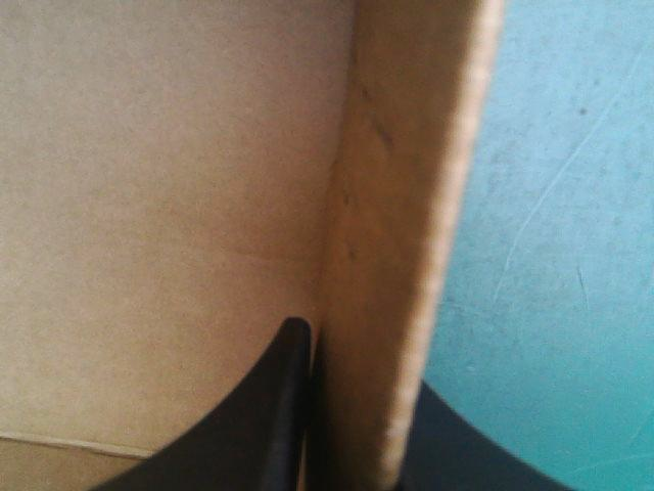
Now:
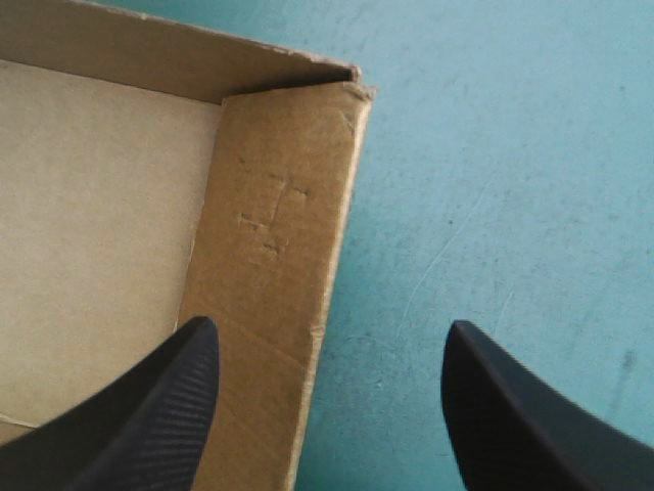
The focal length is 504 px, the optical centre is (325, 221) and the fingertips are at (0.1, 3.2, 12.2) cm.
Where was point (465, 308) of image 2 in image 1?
[605, 248]
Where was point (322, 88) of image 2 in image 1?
out of view
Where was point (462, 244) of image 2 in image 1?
[602, 147]
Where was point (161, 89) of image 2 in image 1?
out of view
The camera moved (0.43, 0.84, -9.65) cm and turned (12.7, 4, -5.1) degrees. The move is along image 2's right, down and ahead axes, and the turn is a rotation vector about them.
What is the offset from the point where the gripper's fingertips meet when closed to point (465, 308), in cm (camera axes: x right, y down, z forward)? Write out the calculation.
Same point in image 1: (605, 248)
Lens distortion: small
Corrected for the turn = (605, 248) rotated by (-12.7, -4, 5.1) degrees = (563, 384)
Disparity in x = 563 - 465 = 98 px
Pixels from centre = 563 - 325 = 238 px
Depth = (focal length * move right - pixels from centre * move ahead) / disparity = (504 * 0.43 - 238 * (-9.65)) / 98 = (216.72 - (-2296.7)) / 98 = 2513.42 / 98 = 25.6 cm
Right of the camera = (x - centre x) * depth / focal length = (465 - 325) * 25.6 / 504 = 7.1 cm
Down from the camera = (y - centre y) * depth / focal length = (308 - 221) * 25.6 / 504 = 4.4 cm
Offset = (right, down, depth) - fingertips = (7.1, 4.4, 25.6) - (0.1, 3.2, 12.2) = (7.0, 1.2, 13.4) cm
Would the fingertips close on that exact spot? no
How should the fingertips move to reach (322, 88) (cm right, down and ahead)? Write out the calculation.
Same point in image 1: out of view, so can't triangulate
Depth by eye ~ 16.9 cm
Right of the camera = (x - centre x) * depth / focal length = (322 - 325) * 16.9 / 504 = -0.1 cm
Down from the camera = (y - centre y) * depth / focal length = (88 - 221) * 16.9 / 504 = -4.5 cm
Offset = (right, down, depth) - fingertips = (-0.1, -4.5, 16.9) - (0.1, 3.2, 12.2) = (-0.2, -7.7, 4.7) cm
Would the fingertips close on that exact spot? no
